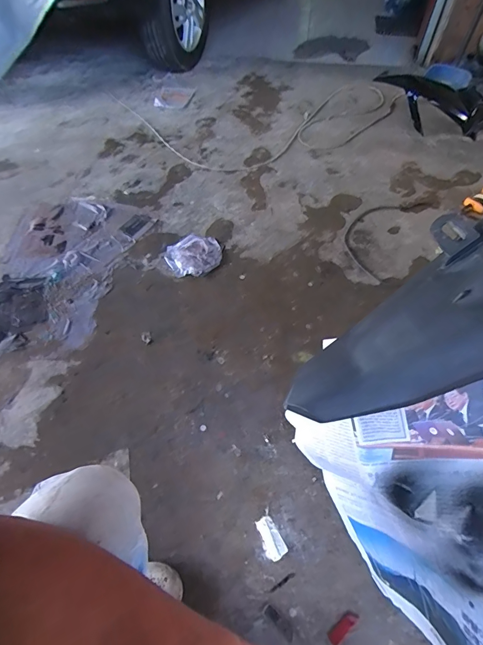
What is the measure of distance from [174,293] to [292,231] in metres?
0.543

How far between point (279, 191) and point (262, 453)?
1135 millimetres

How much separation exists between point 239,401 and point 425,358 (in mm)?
644

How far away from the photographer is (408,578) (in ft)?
1.896

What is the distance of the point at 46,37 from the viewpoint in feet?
6.447

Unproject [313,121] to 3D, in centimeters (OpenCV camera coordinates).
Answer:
(41.5, -115.6, 207.6)

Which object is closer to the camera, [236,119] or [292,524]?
[292,524]

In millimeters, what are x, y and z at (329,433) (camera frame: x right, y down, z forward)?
(129, 163, 531)

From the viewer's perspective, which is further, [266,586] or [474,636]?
[266,586]

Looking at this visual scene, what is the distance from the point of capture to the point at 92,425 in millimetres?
887

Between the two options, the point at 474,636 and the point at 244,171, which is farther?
the point at 244,171

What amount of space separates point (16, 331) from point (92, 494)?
0.873m

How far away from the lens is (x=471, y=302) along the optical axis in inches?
13.17

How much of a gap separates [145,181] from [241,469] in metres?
1.234

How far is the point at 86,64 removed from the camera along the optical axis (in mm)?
2255

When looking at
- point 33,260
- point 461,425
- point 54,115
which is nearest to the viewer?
point 461,425

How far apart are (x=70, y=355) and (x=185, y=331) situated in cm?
32.7

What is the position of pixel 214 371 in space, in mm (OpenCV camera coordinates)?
(-73, 135, 992)

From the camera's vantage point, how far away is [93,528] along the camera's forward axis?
1.156 ft

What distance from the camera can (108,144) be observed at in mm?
1707

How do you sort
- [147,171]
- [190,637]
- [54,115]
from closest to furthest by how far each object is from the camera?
[190,637], [147,171], [54,115]

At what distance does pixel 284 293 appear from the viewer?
3.886 feet

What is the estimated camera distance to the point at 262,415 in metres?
0.928
